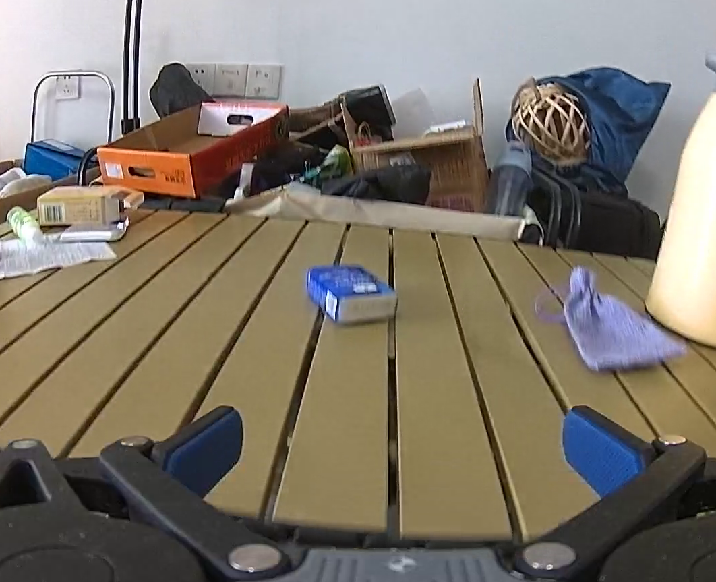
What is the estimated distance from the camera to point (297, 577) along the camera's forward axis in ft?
0.185

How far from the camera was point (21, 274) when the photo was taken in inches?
18.05

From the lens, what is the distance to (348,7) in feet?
3.653

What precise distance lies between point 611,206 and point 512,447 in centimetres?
75.1

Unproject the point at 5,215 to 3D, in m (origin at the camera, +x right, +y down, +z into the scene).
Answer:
(-0.650, -0.134, 0.749)

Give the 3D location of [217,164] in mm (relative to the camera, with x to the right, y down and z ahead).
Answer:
(-238, -209, 803)

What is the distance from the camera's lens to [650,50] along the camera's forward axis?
1.079 metres

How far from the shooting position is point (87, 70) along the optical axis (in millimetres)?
1175

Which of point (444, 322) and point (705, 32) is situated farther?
point (705, 32)

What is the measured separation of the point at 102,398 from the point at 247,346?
0.392 feet

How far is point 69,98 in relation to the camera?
3.951 feet

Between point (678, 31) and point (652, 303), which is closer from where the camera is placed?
point (652, 303)

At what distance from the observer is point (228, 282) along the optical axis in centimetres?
48.8

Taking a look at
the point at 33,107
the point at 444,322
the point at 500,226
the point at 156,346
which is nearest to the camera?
the point at 156,346

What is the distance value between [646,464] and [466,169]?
2.658 feet

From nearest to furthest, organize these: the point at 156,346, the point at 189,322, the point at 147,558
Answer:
the point at 147,558
the point at 156,346
the point at 189,322

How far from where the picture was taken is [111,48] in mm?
1158

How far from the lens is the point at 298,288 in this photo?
19.15 inches

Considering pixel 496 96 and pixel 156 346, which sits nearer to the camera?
pixel 156 346

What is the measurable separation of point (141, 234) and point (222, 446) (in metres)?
0.568

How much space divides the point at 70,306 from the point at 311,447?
28.3 centimetres

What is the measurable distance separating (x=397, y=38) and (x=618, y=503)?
1257 millimetres

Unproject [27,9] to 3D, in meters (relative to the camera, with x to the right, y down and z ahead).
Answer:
(-1.027, -0.835, 1.101)
